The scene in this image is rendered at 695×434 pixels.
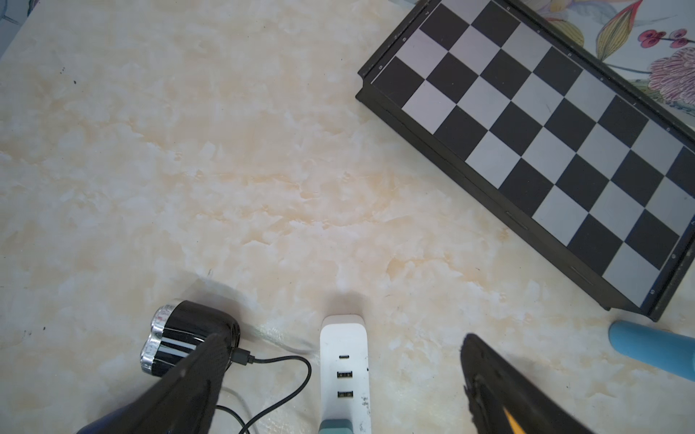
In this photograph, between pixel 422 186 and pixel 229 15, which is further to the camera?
pixel 229 15

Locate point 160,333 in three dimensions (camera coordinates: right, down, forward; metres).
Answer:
(-0.147, 0.091, 0.194)

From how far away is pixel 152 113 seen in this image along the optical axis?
25.4 cm

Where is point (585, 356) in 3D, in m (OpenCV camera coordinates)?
(0.225, 0.127, 0.227)

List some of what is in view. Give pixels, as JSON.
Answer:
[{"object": "thin black cord", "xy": [278, 359]}]

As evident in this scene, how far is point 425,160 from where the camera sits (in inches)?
9.88

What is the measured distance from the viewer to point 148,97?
256 millimetres

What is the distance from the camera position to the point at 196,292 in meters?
0.23

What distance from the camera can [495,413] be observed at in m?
0.08

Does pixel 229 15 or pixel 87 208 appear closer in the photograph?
pixel 87 208

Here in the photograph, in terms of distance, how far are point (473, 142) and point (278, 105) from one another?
0.635 feet

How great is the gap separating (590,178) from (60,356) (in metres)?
0.49

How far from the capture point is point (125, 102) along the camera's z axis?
0.26m

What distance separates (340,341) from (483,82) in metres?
0.25

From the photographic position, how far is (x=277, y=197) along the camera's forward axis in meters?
0.24

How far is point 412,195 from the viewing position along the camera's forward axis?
24.6 cm

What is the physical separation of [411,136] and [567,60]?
0.513 feet

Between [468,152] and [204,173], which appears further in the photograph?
[204,173]
